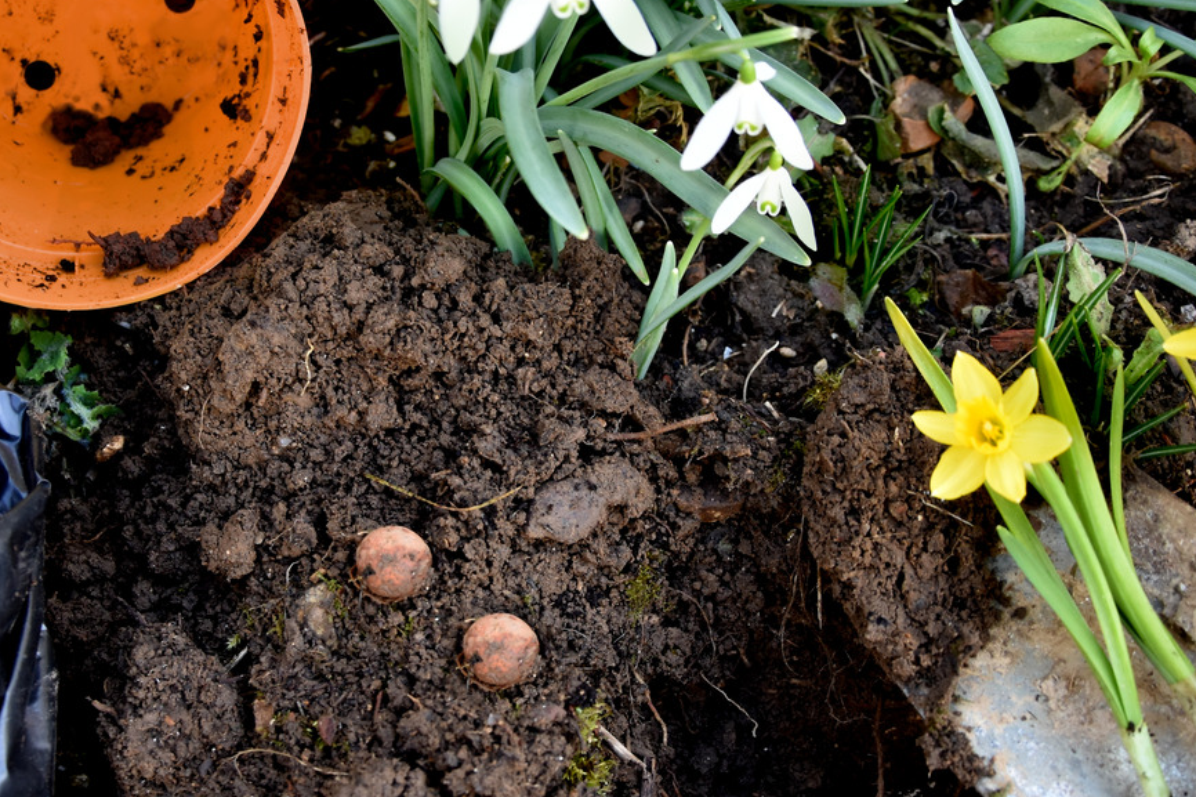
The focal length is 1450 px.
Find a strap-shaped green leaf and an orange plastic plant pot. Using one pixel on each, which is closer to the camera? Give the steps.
Strap-shaped green leaf: at (669, 173), depth ≈ 45.5 cm
Orange plastic plant pot: at (57, 37), depth ≈ 52.0 cm
Compare the depths: 45.5 < 52.0
Answer: strap-shaped green leaf
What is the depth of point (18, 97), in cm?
52.3
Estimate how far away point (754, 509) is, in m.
0.47
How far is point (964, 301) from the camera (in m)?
0.51
